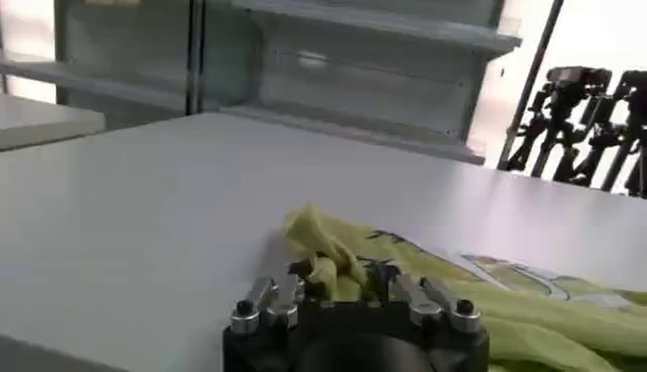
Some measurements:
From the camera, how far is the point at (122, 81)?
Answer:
approximately 4.3 feet
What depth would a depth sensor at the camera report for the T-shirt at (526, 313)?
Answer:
approximately 0.6 feet
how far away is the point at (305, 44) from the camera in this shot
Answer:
approximately 4.5 feet
